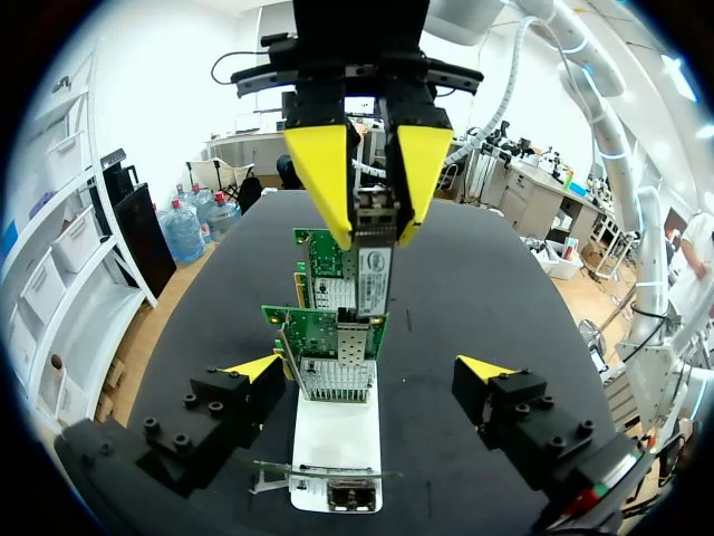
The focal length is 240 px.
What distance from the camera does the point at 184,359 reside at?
0.21 metres

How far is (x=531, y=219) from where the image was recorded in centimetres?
159.1

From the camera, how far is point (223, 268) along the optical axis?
1.140ft

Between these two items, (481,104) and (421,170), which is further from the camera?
(481,104)

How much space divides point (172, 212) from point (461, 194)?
2840mm

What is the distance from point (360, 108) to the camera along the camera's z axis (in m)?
2.10

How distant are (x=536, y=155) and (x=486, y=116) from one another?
0.77 meters

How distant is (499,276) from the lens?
0.39 m

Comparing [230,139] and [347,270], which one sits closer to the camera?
[347,270]

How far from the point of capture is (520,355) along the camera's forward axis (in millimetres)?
264

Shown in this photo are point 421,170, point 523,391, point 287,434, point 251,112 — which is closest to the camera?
point 523,391

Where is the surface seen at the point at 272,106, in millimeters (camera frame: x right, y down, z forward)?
(-1207, -2111, 2249)

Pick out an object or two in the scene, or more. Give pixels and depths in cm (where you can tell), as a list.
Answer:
- optical module [372, 275]
- port [338, 359]: 13.9 cm

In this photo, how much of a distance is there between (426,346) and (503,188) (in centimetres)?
209.8

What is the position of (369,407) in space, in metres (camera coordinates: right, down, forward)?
(0.002, 0.134, 0.208)

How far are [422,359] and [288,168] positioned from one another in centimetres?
193.6

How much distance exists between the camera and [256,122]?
1957 millimetres

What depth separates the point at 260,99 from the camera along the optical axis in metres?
2.17
